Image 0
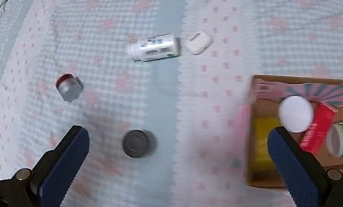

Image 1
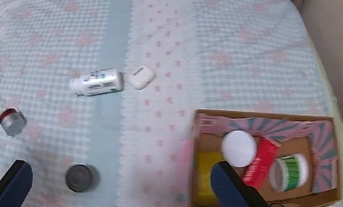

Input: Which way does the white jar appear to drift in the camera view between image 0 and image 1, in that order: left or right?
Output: Left.
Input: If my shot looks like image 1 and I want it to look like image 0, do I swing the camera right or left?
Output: Left.
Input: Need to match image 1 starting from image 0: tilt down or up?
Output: Up.
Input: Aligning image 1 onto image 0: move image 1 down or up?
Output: Up.
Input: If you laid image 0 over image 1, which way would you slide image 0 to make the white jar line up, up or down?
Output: Down.
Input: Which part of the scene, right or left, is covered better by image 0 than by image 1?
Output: Left.
